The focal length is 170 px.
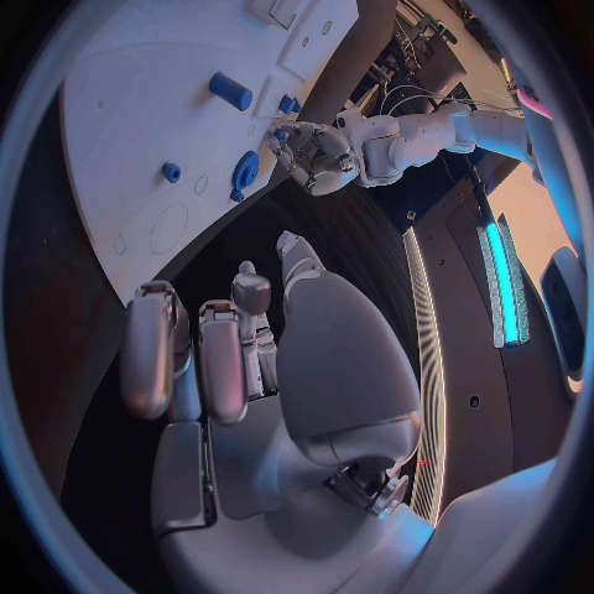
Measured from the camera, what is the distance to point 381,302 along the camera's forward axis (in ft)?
4.040

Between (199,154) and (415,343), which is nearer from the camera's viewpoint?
(199,154)

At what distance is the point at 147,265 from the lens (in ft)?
0.549

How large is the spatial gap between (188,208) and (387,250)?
2053 mm

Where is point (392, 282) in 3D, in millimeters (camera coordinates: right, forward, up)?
(1031, 1526, 114)

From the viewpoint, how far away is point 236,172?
23.3 centimetres

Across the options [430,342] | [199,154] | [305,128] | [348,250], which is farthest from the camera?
[430,342]

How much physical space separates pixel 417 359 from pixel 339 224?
134.1cm

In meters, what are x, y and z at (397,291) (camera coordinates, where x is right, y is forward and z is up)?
(1.107, 1.545, 0.044)

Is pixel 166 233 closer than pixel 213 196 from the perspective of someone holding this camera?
Yes

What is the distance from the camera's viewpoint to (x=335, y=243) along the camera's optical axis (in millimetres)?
1090

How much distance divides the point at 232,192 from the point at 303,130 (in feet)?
0.500

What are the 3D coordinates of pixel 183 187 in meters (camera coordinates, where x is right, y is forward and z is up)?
(-0.127, 0.155, 0.102)

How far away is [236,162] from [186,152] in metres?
0.114

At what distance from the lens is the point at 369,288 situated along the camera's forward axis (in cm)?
117.3

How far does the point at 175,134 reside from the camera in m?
0.098

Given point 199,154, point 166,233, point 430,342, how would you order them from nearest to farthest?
point 199,154 → point 166,233 → point 430,342

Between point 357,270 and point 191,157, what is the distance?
1.167 metres

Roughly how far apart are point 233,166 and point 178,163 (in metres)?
0.113

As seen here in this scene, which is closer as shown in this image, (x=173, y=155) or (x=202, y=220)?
(x=173, y=155)

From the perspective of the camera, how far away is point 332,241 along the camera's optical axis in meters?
1.071

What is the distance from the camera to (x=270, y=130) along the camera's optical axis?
23.5 cm

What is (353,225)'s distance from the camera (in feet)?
4.504
